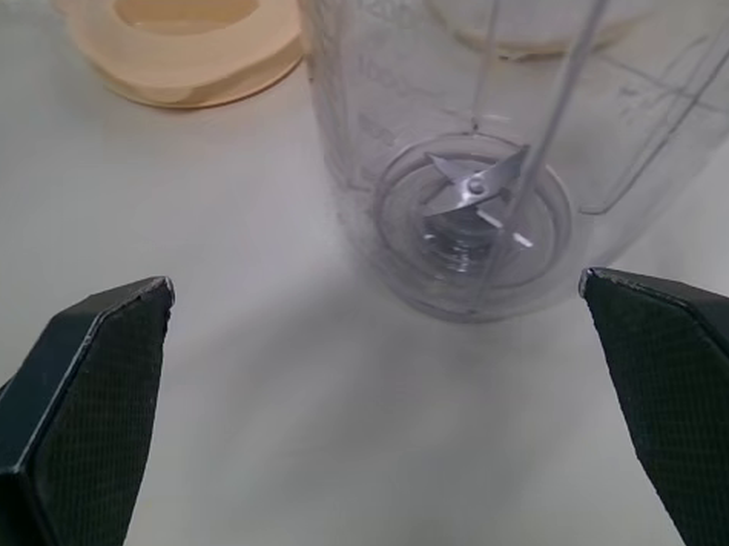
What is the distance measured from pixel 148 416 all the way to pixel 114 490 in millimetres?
15

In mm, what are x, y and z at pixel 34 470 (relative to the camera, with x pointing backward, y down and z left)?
(-55, 19, 31)

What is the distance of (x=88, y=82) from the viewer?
0.960 ft

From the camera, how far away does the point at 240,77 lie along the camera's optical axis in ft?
0.91

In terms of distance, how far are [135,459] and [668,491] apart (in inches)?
2.80

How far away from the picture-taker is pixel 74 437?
0.06m

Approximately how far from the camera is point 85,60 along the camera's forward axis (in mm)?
302

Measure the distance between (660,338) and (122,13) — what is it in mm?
300

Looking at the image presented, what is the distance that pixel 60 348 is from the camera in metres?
0.07

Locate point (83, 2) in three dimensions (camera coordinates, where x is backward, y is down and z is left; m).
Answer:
(-0.289, -0.138, 0.143)

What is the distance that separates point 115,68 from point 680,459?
0.905ft

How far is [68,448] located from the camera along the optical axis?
0.06 meters

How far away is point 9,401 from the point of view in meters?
0.06

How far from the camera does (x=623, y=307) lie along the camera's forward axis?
94 millimetres

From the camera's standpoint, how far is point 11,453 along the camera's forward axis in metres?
0.06

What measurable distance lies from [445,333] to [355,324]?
0.03 m

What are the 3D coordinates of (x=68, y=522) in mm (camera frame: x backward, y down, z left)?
(-61, 26, 31)
